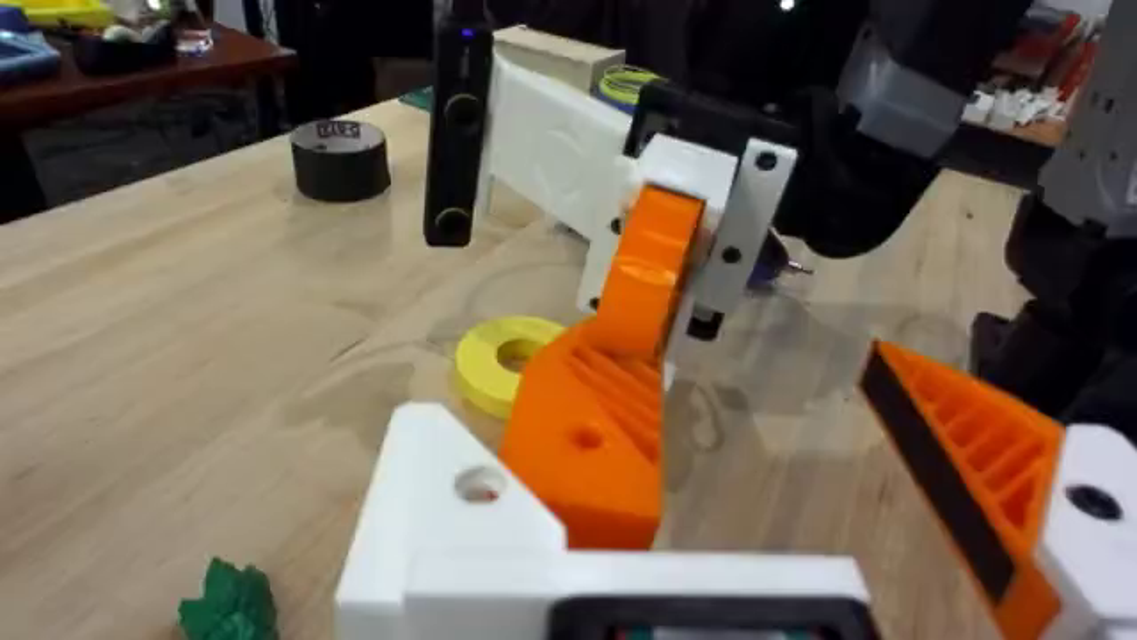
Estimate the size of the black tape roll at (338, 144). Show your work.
True span ≈ 8.0 cm
Edges: (295, 166), (385, 154)
Span in the image = √((385 − 295)² + (166 − 154)²) = 91 px
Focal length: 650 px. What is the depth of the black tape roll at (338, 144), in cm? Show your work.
Distance = focal length × true span / span in the image = 650 × 8.0 / 91 = 57.1 cm
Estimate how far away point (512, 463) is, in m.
0.144
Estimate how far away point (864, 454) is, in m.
0.408
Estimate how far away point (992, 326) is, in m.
0.529
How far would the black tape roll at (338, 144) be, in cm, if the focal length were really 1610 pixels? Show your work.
Distance = focal length × true span / span in the image = 1610 × 8.0 / 91 = 141.5 cm
